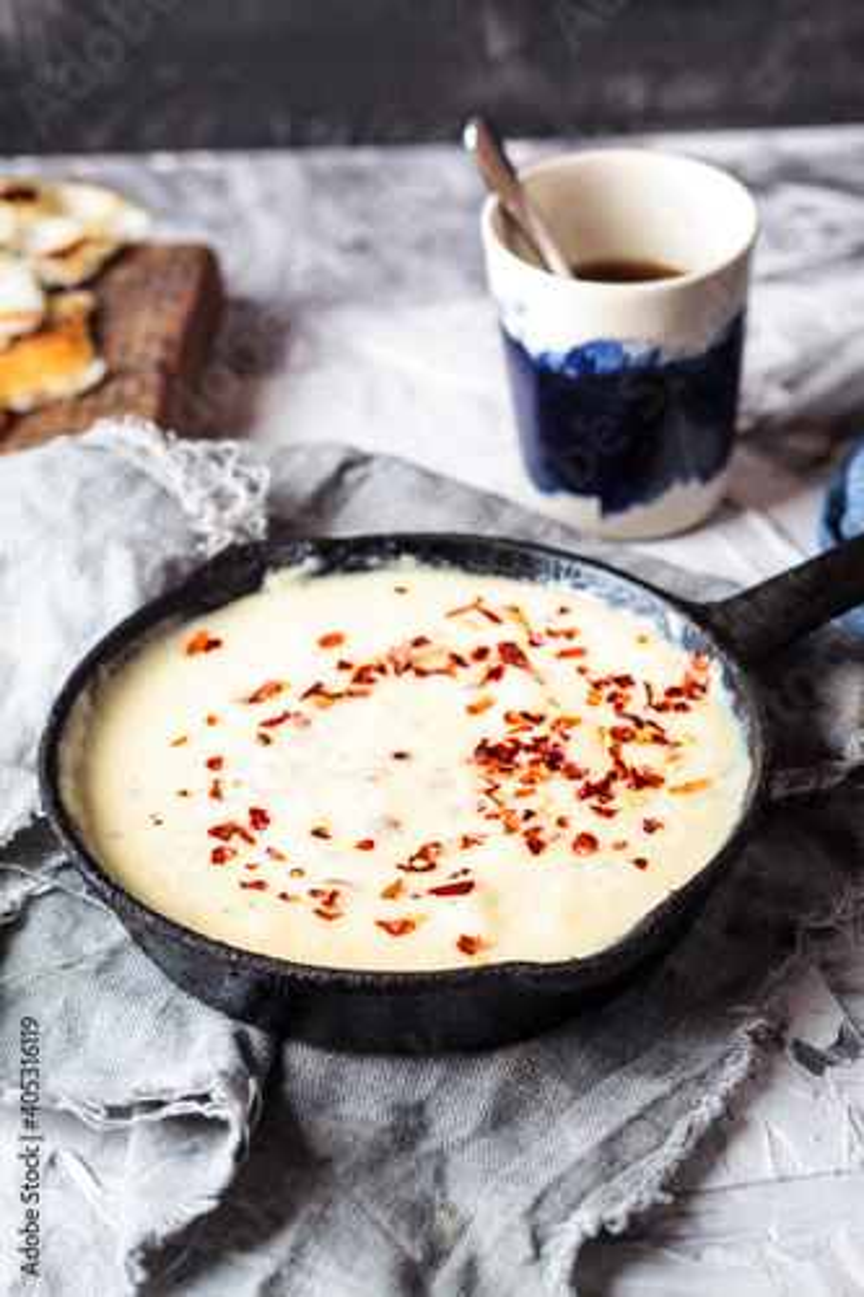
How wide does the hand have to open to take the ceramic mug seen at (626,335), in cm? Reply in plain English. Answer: I'd estimate 7 cm.
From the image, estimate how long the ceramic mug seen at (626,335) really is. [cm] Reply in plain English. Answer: Maybe 11 cm.
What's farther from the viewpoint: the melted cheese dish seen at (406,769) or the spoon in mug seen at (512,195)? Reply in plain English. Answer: The spoon in mug, I'd say.
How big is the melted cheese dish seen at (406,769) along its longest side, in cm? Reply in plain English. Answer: Probably 17 cm.
